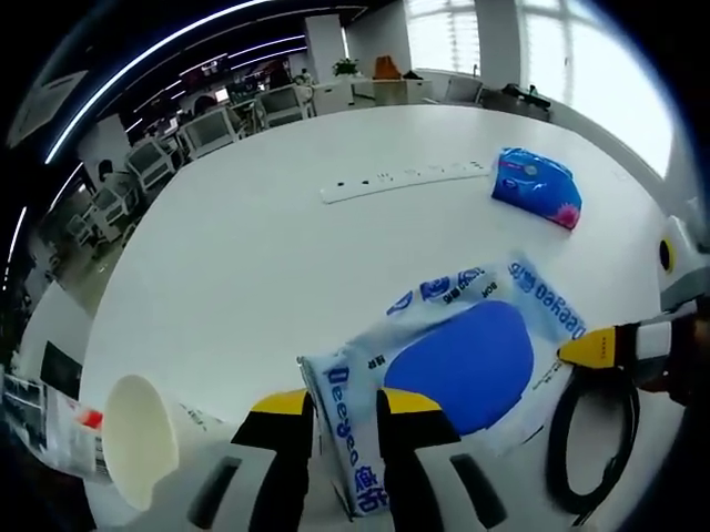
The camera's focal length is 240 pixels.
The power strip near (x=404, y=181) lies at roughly 29.5 cm from the camera.
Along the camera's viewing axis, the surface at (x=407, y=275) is 19.6 cm out.
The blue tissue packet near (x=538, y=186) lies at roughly 21.5 cm from the camera.
